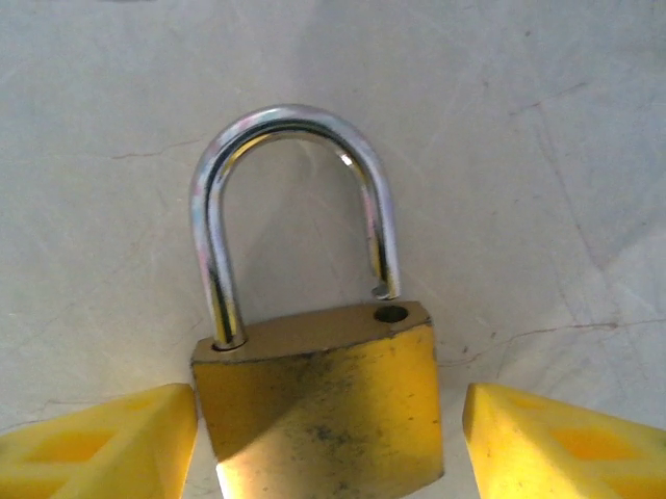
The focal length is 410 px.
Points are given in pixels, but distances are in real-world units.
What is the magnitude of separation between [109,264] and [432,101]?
0.074 m

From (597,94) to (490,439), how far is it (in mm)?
75

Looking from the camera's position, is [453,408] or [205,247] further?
[453,408]

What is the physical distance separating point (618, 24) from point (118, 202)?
10.7 cm

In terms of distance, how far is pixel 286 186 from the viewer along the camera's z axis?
0.273 feet

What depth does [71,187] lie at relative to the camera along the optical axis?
0.259ft

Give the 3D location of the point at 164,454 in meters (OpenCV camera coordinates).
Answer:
(-0.031, 0.039, 0.077)

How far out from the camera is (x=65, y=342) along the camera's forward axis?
0.285 feet

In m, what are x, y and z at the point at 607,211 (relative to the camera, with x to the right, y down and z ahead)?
(0.064, -0.009, 0.092)

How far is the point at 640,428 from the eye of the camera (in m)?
0.068

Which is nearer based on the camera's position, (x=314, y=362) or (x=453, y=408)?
(x=314, y=362)

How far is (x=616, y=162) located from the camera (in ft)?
0.293

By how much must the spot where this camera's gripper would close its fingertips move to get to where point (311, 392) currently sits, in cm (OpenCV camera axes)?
(-0.4, -0.8, -1.6)

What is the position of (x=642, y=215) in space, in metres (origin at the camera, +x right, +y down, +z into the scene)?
(0.073, -0.008, 0.093)

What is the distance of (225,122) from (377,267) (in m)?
0.043

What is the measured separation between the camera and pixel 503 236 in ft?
0.299

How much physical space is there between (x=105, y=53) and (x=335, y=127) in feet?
0.144

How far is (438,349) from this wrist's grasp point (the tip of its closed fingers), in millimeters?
28

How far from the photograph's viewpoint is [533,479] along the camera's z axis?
65mm

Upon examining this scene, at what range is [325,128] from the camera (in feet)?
0.250

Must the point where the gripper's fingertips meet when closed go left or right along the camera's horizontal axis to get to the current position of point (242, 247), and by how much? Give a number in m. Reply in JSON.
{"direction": "left", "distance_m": 0.018}

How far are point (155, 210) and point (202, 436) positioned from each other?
54 mm

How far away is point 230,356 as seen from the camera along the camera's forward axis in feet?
0.254

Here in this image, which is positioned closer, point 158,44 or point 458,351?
point 158,44
